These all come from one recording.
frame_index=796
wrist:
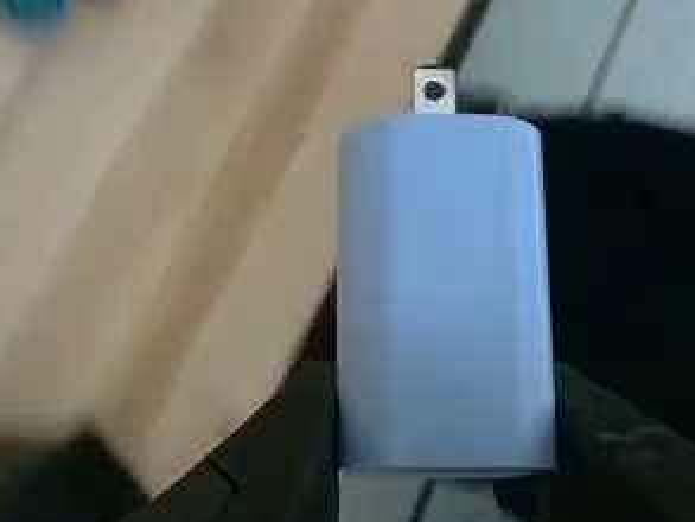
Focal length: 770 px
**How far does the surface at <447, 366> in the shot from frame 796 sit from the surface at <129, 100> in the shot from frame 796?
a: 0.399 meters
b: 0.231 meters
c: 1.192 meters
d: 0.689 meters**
b

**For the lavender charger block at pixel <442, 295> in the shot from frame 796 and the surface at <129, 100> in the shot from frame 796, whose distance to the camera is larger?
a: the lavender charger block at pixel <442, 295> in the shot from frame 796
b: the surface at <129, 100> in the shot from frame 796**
b

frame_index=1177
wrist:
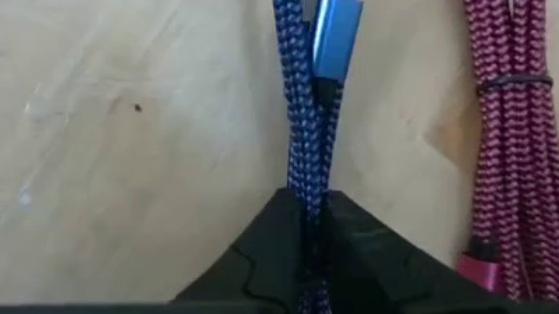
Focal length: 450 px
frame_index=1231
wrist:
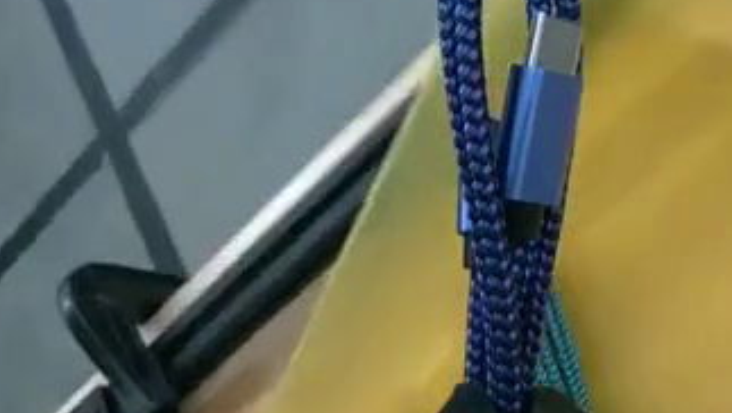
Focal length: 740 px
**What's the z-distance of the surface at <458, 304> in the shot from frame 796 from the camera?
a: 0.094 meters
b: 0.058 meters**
a

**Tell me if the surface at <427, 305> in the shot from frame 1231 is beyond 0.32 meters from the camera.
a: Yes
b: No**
b

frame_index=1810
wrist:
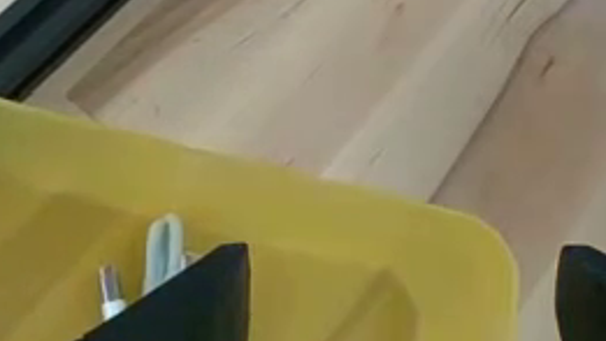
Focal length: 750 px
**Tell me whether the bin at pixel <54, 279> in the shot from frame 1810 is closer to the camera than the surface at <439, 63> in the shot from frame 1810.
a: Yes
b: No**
a

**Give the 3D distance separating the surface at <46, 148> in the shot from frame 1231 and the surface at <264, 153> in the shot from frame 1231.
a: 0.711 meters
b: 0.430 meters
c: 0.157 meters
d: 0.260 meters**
a

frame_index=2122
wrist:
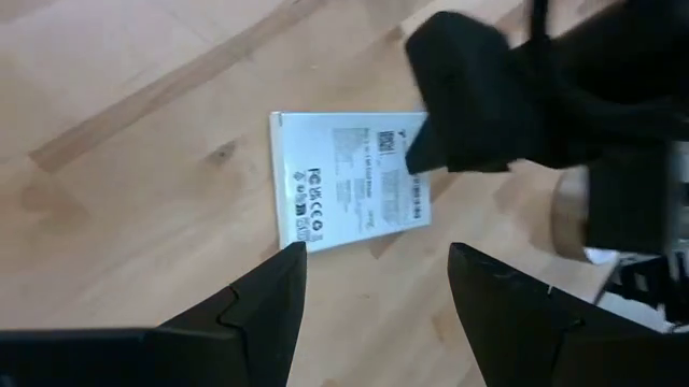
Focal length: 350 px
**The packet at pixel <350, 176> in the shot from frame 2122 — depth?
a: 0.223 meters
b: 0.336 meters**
a

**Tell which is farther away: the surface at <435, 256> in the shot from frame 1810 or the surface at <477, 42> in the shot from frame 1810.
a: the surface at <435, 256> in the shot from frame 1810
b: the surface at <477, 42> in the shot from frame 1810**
b

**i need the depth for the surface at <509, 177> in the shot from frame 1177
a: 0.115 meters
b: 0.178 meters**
a

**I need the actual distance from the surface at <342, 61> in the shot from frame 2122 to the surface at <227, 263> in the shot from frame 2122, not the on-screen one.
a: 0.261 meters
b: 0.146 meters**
b

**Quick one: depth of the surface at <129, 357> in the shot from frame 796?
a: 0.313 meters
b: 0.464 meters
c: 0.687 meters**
a

